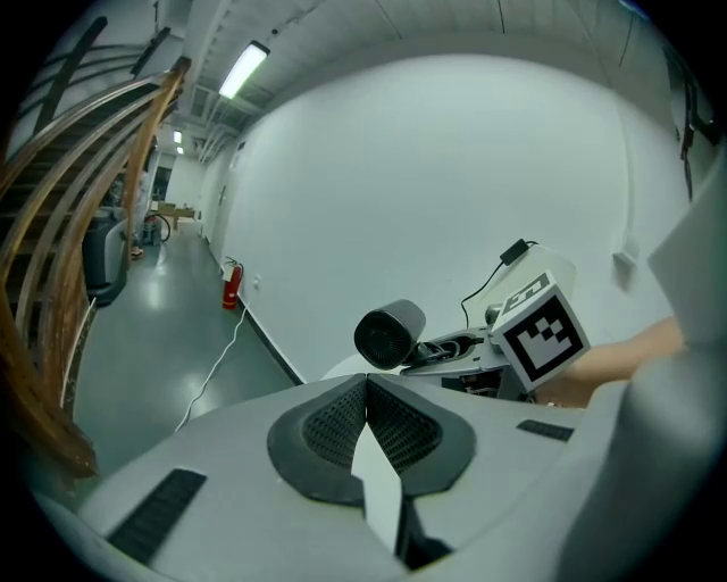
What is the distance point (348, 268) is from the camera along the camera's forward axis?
74.3 centimetres

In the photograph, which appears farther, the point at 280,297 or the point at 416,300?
the point at 280,297

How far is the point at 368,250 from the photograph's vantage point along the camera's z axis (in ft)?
2.246

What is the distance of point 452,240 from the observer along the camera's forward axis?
50.9 centimetres

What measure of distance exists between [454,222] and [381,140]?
531 mm

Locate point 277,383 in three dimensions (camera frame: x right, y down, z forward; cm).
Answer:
(-53.5, 58.1, 91.0)

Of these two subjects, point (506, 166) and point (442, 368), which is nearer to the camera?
point (442, 368)

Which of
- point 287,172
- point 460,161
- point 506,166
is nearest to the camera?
point 506,166

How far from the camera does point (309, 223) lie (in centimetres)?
88.0

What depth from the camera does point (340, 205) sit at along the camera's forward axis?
2.508 ft

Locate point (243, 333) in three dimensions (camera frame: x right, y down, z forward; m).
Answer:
(-0.957, 0.351, 1.167)

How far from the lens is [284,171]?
3.458 ft

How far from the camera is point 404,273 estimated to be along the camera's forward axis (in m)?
0.595

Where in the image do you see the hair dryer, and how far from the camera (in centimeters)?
(387, 335), 18.2 centimeters

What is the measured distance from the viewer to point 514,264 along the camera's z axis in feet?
0.946

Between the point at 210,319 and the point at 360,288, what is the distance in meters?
1.366

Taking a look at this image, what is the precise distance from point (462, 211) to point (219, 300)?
2.010m

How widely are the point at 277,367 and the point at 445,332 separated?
1056 mm
